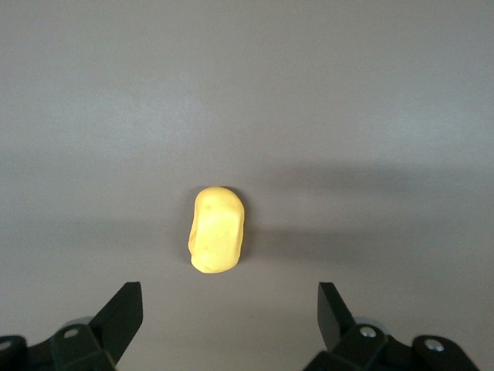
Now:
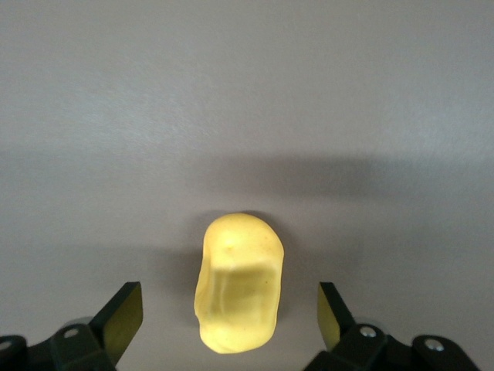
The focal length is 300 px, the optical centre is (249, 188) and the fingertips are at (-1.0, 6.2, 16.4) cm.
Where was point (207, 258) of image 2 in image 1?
[196, 213]
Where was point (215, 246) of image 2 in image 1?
[201, 205]
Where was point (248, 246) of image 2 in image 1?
[221, 205]
